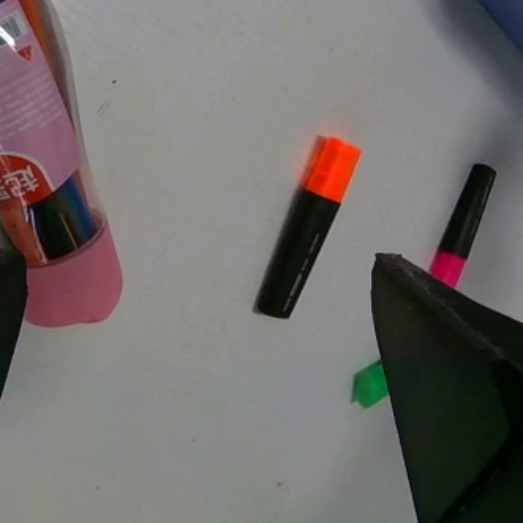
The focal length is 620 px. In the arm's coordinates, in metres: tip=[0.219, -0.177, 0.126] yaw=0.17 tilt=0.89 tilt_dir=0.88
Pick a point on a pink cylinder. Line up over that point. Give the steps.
Pink cylinder: at (16, 150)
Where the gripper would land: (48, 191)
Error right in the picture: about -0.009 m
Error up in the picture: about 0.015 m
Picture right, in the arm's axes = (cos(yaw), sin(yaw)) = (cos(0.17), sin(0.17)) = (0.986, 0.169)
Picture up, in the arm's axes = (-sin(yaw), cos(yaw)) = (-0.169, 0.986)
Move = error right * picture right + error up * picture up = -0.009 * (0.986, 0.169) + 0.015 * (-0.169, 0.986) = (-0.011, 0.013) m
Goal = tip + move = (0.219, -0.177) + (-0.011, 0.013) = (0.208, -0.164) m
Length of the move = sqrt((-0.011)^2 + 0.013^2) = 0.017 m
Lined up before the move (within 0.02 m)? 0.017 < 0.02, so yes
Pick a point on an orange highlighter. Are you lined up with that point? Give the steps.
Orange highlighter: at (307, 225)
Where the gripper would land: (48, 191)
Error right in the picture: about 0.161 m
Error up in the picture: about -0.065 m
Picture right, in the arm's axes = (cos(yaw), sin(yaw)) = (cos(0.17), sin(0.17)) = (0.986, 0.169)
Picture up, in the arm's axes = (-sin(yaw), cos(yaw)) = (-0.169, 0.986)
Move = error right * picture right + error up * picture up = 0.161 * (0.986, 0.169) + (-0.065) * (-0.169, 0.986) = (0.170, -0.037) m
Goal = tip + move = (0.219, -0.177) + (0.170, -0.037) = (0.389, -0.214) m
Length of the move = sqrt(0.170^2 + (-0.037)^2) = 0.174 m
Lined up (within 0.02 m)? 0.174 >= 0.02, so no
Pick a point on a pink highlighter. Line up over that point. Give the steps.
Pink highlighter: at (460, 225)
Where the gripper would land: (48, 191)
Error right in the picture: about 0.340 m
Error up in the picture: about -0.115 m
Picture right, in the arm's axes = (cos(yaw), sin(yaw)) = (cos(0.17), sin(0.17)) = (0.986, 0.169)
Picture up, in the arm's axes = (-sin(yaw), cos(yaw)) = (-0.169, 0.986)
Move = error right * picture right + error up * picture up = 0.340 * (0.986, 0.169) + (-0.115) * (-0.169, 0.986) = (0.355, -0.056) m
Goal = tip + move = (0.219, -0.177) + (0.355, -0.056) = (0.574, -0.233) m
Length of the move = sqrt(0.355^2 + (-0.056)^2) = 0.359 m
Lined up before the move (within 0.02 m)? 0.359 >= 0.02, so no
